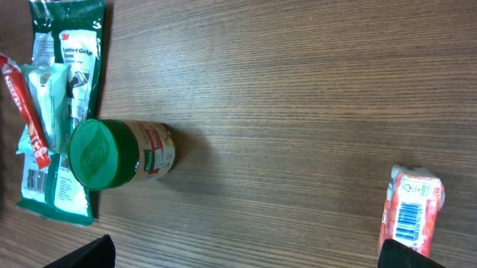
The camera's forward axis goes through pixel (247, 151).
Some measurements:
### What is the position of the green-lidded jar relative to the gripper's fingertip point, as x, y, z in cm with camera axes x forward, y right, z down?
[14.2, -10.9, -3.4]

### Starting at the gripper's fingertips, how far do you go along each camera axis (x forward, y right, z down) to get to the green lid? Answer in cm as x, y, z.
[14.6, -12.6, -3.9]

### Determine where the packet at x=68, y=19 lies with respect to the gripper's fingertips, reporting x, y, z in cm with camera axes x forward, y right, z down.
[25.6, -23.1, -20.5]

